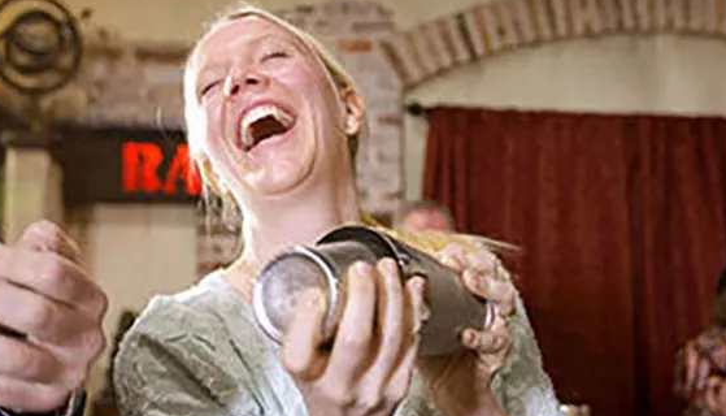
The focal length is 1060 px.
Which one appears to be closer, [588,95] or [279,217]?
[279,217]

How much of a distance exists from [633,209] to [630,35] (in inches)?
25.4

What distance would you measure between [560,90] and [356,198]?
3.04m

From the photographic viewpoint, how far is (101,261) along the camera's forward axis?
350 centimetres

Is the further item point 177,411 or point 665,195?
point 665,195

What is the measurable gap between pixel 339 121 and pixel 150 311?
0.82 feet

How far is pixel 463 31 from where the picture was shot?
3.80 m

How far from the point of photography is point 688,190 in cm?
389

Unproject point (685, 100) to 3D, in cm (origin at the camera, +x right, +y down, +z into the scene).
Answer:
(120, -40, 398)

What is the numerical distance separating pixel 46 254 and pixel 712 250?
370cm

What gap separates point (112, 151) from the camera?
3.50 meters

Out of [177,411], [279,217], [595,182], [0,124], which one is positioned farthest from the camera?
[595,182]

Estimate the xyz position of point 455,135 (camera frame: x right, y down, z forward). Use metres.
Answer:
(0.32, -0.25, 3.76)

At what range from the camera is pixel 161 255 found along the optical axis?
139 inches

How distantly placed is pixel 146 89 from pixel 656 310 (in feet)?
6.39

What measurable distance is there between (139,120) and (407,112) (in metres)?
0.94

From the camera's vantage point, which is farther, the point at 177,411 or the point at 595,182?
the point at 595,182

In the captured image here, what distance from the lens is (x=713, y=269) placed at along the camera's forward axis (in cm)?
387

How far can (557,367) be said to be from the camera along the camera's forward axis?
3550 millimetres

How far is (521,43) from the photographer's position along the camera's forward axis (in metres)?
3.85

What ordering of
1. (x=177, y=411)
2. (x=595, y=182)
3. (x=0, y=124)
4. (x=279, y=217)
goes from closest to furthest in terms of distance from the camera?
(x=177, y=411) → (x=279, y=217) → (x=0, y=124) → (x=595, y=182)

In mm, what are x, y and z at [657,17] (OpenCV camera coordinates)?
(1080, -697, 3932)

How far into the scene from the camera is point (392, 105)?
376cm
